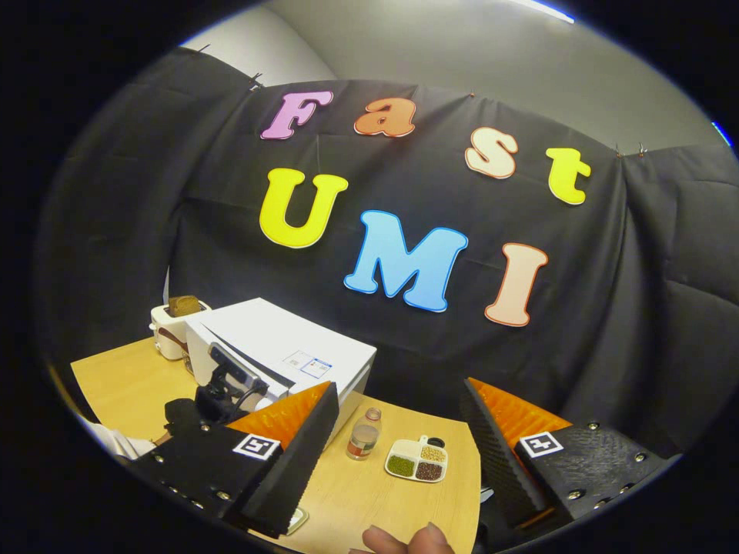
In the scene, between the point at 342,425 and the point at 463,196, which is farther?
the point at 463,196

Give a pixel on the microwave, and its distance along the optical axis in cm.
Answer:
[289, 350], 48.5 cm

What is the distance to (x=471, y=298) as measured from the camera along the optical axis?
70.7 centimetres

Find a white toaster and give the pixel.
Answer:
[173, 327]

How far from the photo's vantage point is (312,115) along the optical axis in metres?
0.80

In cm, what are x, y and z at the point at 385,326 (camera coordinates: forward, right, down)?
(75.4, 4.7, 17.5)

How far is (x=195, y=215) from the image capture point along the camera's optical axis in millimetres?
907

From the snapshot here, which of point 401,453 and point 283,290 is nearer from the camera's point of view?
point 401,453

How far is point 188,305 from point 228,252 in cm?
30.6

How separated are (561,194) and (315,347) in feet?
3.16

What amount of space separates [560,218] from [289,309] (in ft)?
3.33

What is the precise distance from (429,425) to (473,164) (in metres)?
0.96

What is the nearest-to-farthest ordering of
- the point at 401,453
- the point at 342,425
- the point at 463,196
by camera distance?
the point at 401,453, the point at 342,425, the point at 463,196

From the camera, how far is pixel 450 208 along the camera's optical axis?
2.350ft

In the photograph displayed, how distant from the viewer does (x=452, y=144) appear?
711 mm

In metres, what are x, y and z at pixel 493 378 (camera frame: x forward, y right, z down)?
(0.690, 0.411, 0.394)

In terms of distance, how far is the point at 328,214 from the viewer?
778mm

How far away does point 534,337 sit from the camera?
0.66m

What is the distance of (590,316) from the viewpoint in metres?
0.60
